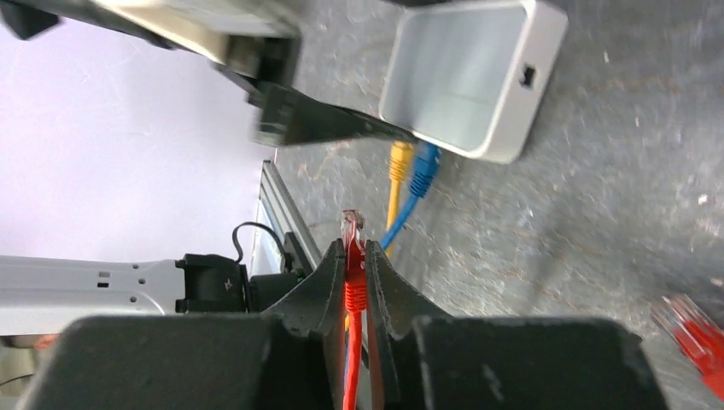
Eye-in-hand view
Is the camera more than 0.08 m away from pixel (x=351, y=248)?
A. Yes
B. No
A.
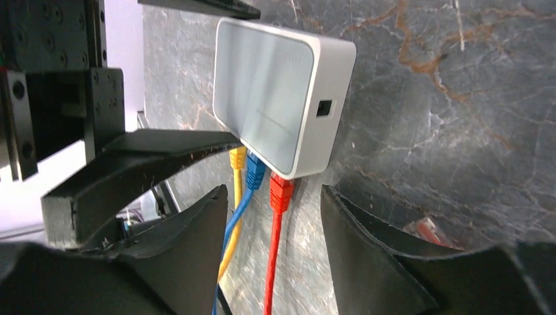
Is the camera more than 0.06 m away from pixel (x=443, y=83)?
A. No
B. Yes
B.
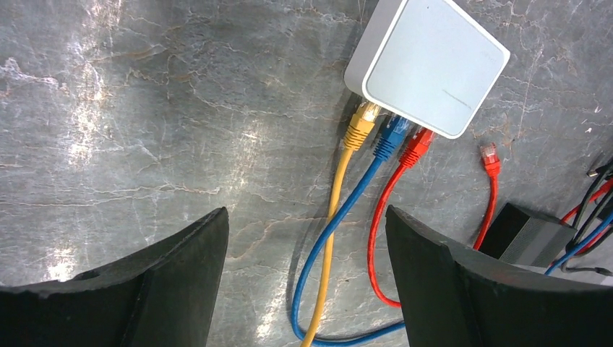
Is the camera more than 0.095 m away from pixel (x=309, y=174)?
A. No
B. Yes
B.
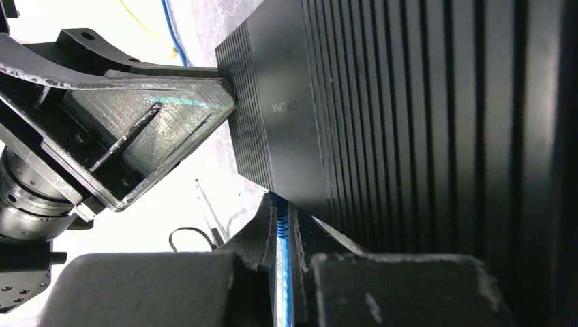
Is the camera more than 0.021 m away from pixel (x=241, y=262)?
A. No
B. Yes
B.
